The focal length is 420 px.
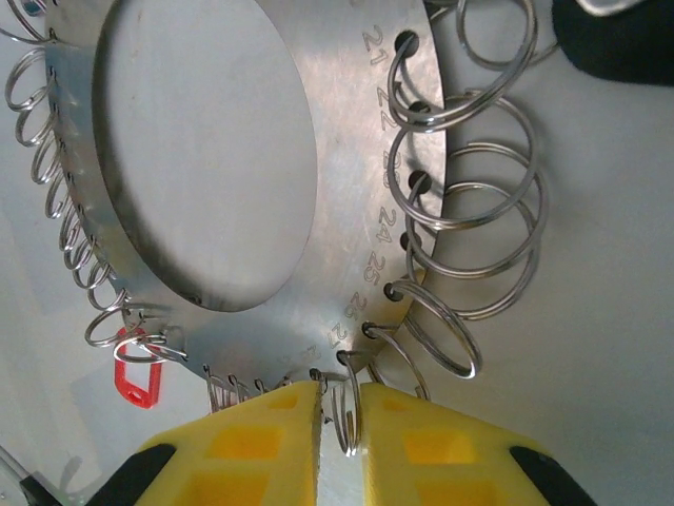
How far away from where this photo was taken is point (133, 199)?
13.7cm

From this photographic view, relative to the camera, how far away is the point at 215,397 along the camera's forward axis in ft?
0.44

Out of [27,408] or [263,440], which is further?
[27,408]

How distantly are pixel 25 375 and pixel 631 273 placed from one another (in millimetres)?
383

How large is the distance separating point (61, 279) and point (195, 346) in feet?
0.37

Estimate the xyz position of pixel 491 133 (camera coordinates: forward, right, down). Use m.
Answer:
(0.068, 0.026, -0.020)

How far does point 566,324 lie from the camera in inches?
2.81

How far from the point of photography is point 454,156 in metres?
0.07

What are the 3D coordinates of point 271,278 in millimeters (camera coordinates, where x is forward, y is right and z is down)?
(111, -17, 7)

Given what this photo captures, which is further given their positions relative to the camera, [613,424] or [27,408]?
[27,408]

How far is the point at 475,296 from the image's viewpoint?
0.08m

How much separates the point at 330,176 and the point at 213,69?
4.1 centimetres

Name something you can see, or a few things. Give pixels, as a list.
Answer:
- flat grey toothed metal keyring (348, 200)

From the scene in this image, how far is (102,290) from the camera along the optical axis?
176mm

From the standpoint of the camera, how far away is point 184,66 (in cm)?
10.4

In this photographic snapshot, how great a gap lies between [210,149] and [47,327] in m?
0.20

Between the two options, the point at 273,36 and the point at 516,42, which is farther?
the point at 273,36

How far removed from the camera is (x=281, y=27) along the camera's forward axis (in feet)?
0.28
